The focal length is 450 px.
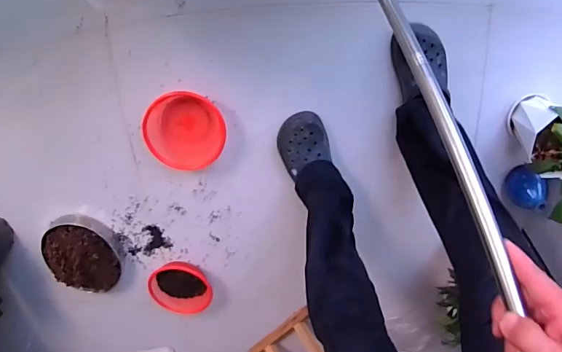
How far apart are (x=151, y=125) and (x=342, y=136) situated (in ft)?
1.34

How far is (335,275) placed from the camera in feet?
2.40

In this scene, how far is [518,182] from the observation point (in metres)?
0.93

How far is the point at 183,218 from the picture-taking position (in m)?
1.07

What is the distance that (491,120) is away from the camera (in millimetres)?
900

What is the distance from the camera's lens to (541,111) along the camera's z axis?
0.78m

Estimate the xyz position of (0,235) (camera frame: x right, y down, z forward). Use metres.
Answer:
(-0.760, 0.151, 1.026)

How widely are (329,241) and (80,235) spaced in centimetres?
63.5

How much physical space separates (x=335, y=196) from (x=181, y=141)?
13.34 inches

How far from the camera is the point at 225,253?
112.7 cm

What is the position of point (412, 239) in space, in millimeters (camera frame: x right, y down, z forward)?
(324, 157, 1068)

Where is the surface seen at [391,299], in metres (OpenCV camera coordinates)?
(0.297, 0.335, 1.154)

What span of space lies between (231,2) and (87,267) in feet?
2.35

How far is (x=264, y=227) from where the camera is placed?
1.08 meters

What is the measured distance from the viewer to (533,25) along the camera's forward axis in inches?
31.41

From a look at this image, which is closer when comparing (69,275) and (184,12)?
(184,12)

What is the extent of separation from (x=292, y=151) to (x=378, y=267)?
0.40 metres

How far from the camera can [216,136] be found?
903 mm

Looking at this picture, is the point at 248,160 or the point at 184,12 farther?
the point at 248,160

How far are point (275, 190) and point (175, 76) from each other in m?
0.34
